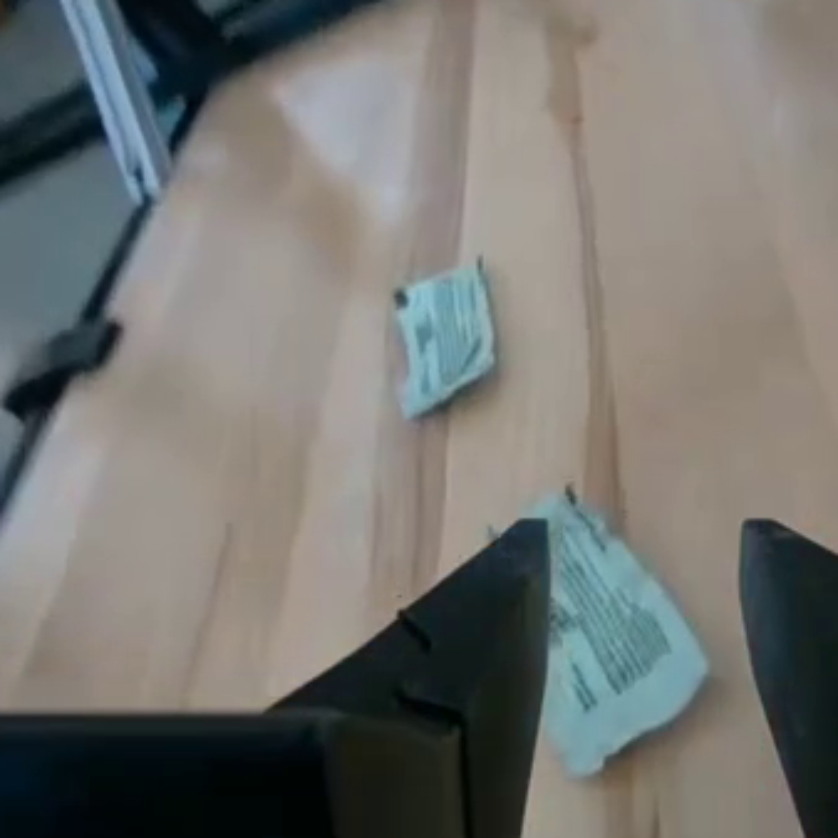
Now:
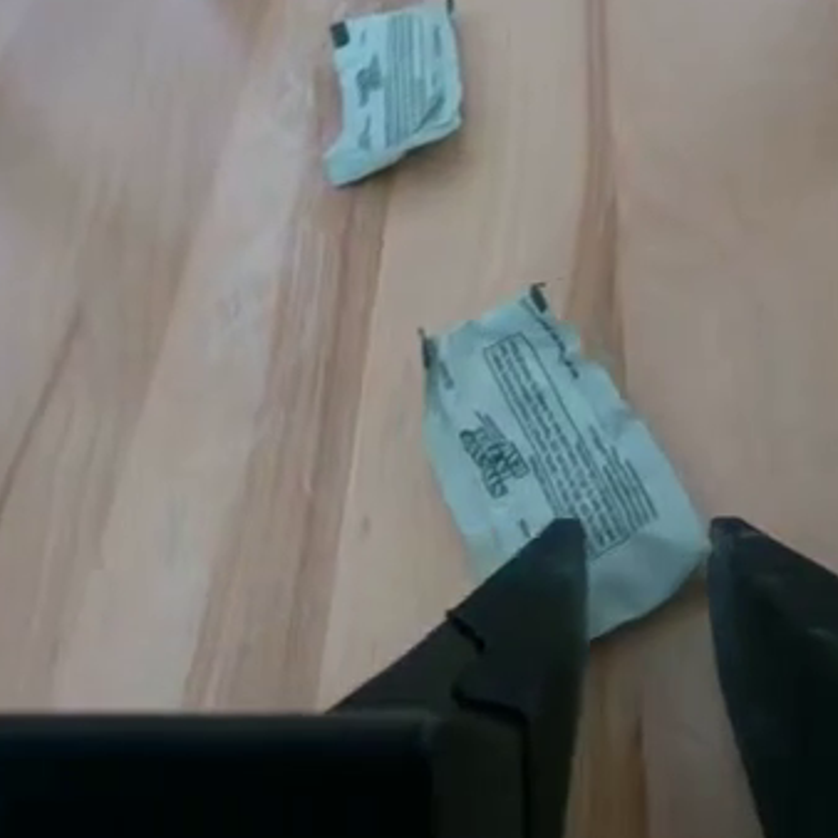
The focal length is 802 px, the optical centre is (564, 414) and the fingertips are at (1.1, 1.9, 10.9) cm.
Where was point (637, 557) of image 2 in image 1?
[658, 681]
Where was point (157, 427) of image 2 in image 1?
[292, 625]
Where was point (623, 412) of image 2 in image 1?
[639, 574]
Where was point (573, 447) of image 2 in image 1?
[607, 604]
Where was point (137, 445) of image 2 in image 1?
[279, 640]
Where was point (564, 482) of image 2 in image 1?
[602, 631]
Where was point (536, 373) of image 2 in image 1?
[574, 550]
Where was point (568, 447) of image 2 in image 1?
[603, 604]
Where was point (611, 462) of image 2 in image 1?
[634, 612]
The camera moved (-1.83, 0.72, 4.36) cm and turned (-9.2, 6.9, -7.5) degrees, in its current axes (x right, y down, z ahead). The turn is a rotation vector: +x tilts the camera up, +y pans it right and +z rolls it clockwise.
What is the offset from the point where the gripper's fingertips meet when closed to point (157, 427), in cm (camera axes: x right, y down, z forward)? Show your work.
Match in image 1: (292, 625)
Lens distortion: small
Corrected for the turn = (292, 625) rotated by (9.2, -6.9, 7.5) degrees = (170, 455)
Parallax in y = 455 - 427 = 28 px
Pixels from centre = 455 - 414 = 41 px
Depth = (focal length × move down - pixels from centre × move ahead) / parallax = (802 × 0.72 - 41 × 4.36) / 28 = (577.44 - 178.76) / 28 = 398.68 / 28 = 14.2 cm
Right of the camera = (x - centre x) × depth / focal length = (157 - 564) × 14.2 / 802 = -7.2 cm
Down from the camera = (y - centre y) × depth / focal length = (427 - 414) × 14.2 / 802 = 0.2 cm
From the fingertips = (right, down, depth) - fingertips = (-7.2, 0.2, 14.2) - (1.1, 1.9, 10.9) = (-8.3, -1.7, 3.3) cm
Would the fingertips close on that exact spot? no
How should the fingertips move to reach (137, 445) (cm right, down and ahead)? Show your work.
Match in image 1: (279, 640)
Lens distortion: small
Corrected for the turn = (279, 640) rotated by (9.2, -6.9, 7.5) degrees = (155, 468)
Parallax in y = 468 - 445 = 23 px
Pixels from centre = 468 - 414 = 54 px
Depth = (focal length × move down - pixels from centre × move ahead) / parallax = (802 × 0.72 - 54 × 4.36) / 23 = (577.44 - 235.44) / 23 = 342 / 23 = 14.9 cm
Right of the camera = (x - centre x) × depth / focal length = (137 - 564) × 14.9 / 802 = -7.9 cm
Down from the camera = (y - centre y) × depth / focal length = (445 - 414) × 14.9 / 802 = 0.6 cm
From the fingertips = (right, down, depth) - fingertips = (-7.9, 0.6, 14.9) - (1.1, 1.9, 10.9) = (-9.0, -1.3, 4.0) cm
Would the fingertips close on that exact spot? no
